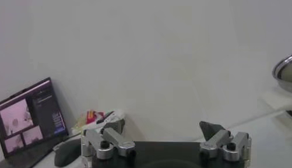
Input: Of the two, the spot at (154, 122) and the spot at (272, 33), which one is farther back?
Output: spot at (154, 122)
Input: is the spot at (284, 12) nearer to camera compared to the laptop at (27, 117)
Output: Yes.
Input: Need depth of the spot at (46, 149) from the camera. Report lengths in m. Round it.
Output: 0.71
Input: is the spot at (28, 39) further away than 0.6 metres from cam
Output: Yes.
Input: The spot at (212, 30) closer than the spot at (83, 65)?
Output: Yes.
